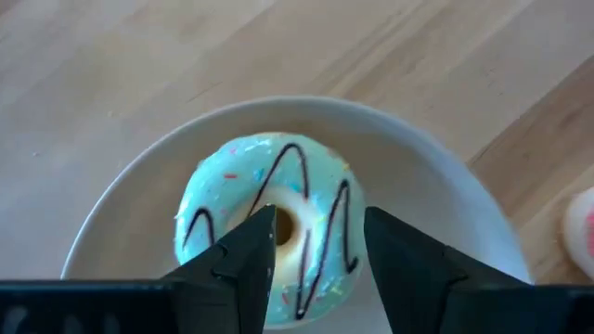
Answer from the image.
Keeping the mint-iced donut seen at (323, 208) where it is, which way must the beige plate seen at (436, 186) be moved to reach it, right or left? Left
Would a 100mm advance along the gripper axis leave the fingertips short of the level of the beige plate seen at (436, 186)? No
